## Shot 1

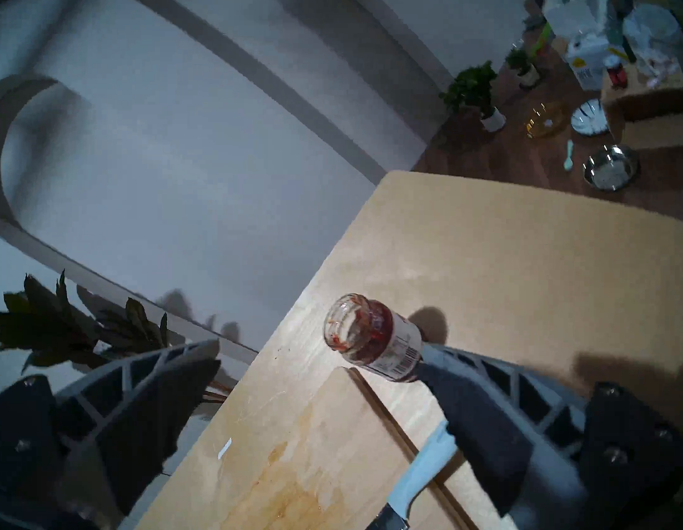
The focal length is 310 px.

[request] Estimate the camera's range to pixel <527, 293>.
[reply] 24 cm
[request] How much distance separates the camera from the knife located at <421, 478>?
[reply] 20 cm
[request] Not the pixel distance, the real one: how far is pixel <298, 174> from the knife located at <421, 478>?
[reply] 151 cm
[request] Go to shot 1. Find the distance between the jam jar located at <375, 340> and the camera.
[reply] 24 cm
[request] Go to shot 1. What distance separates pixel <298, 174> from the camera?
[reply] 155 cm
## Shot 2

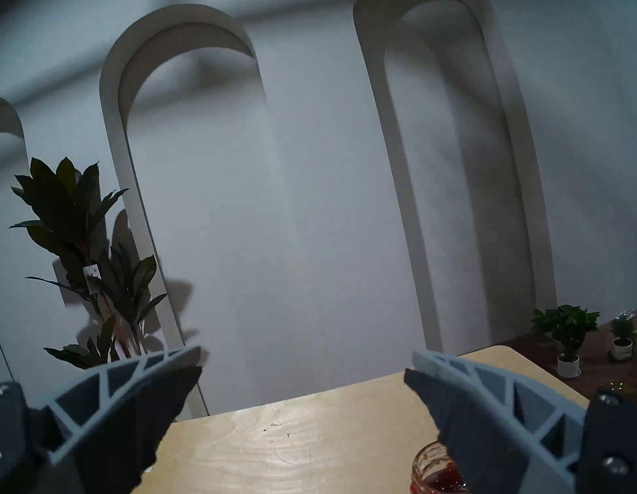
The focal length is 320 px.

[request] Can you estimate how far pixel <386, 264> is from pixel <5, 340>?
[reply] 239 cm
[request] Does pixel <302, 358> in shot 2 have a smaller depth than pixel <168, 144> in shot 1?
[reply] no
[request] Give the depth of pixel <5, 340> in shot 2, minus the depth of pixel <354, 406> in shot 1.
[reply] 135 cm
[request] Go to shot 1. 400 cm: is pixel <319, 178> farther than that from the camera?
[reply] no
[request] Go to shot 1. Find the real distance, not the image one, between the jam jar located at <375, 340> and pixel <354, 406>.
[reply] 9 cm
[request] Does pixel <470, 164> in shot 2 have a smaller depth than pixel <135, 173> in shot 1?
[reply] no
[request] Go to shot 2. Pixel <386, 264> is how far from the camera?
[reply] 158 cm
